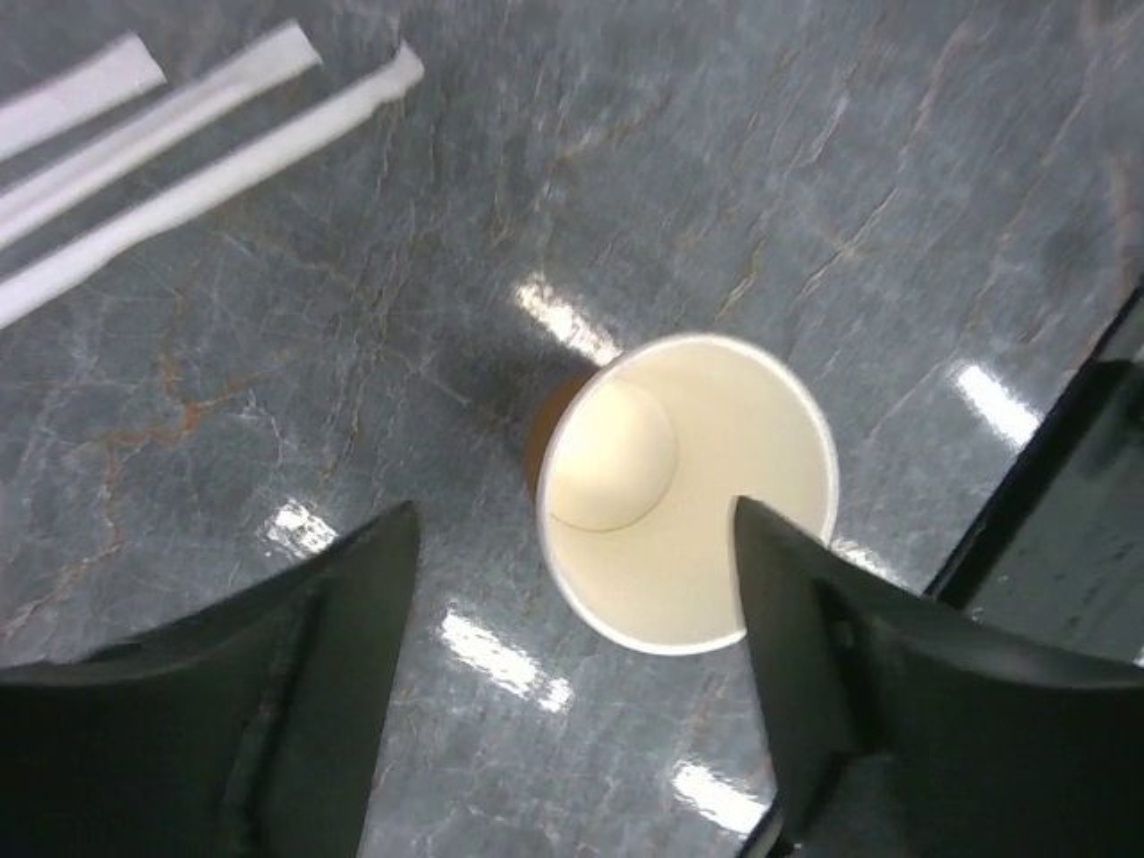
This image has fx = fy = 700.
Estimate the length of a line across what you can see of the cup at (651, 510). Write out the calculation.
Real size: about 8.7 cm
Edge pixels: (546, 560), (828, 428)
Size in the image = sqrt((828 - 546)^2 + (560 - 428)^2) = 311 px
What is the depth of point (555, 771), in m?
0.29
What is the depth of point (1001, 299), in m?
0.33
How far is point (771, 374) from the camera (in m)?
0.19
